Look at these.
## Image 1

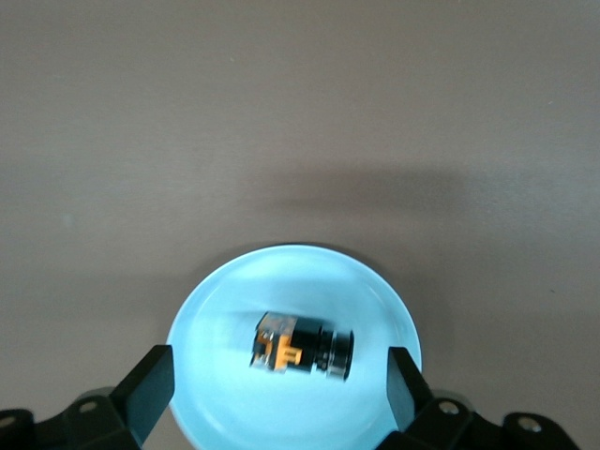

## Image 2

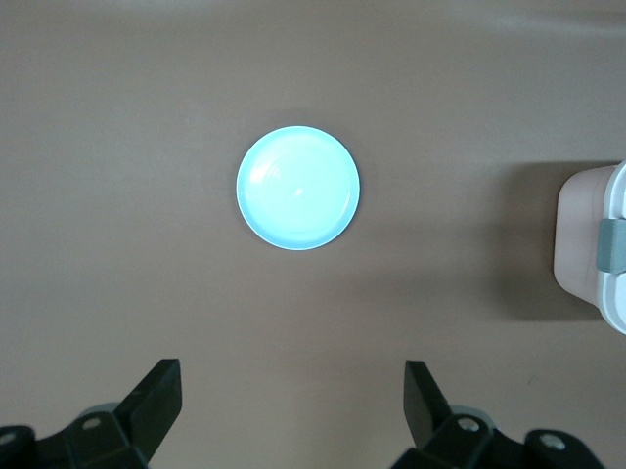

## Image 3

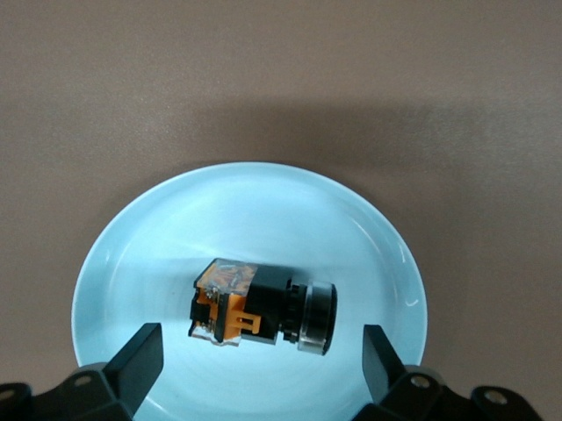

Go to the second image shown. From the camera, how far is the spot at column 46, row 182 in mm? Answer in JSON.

{"estimate_mm": 584}

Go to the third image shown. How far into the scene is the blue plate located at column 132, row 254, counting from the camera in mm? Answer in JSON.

{"estimate_mm": 175}

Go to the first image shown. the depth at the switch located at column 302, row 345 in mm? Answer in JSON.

{"estimate_mm": 239}

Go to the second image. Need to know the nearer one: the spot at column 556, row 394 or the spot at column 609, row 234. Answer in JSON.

{"estimate": "spot at column 609, row 234"}

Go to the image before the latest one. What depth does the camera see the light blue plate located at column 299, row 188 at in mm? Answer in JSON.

{"estimate_mm": 583}

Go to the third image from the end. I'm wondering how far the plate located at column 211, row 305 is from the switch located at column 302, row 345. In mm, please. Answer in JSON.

{"estimate_mm": 74}

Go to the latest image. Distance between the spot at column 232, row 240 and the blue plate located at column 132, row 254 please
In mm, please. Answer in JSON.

{"estimate_mm": 52}

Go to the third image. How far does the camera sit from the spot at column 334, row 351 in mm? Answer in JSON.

{"estimate_mm": 196}

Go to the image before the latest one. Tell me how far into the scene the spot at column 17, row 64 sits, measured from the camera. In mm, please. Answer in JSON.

{"estimate_mm": 563}

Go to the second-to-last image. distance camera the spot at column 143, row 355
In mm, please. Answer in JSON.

{"estimate_mm": 620}

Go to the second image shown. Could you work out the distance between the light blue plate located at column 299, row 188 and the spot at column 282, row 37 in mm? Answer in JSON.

{"estimate_mm": 225}

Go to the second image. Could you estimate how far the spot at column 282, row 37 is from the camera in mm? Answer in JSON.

{"estimate_mm": 562}

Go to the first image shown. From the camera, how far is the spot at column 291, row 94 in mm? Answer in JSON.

{"estimate_mm": 257}

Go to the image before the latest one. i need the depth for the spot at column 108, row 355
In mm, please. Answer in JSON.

{"estimate_mm": 619}

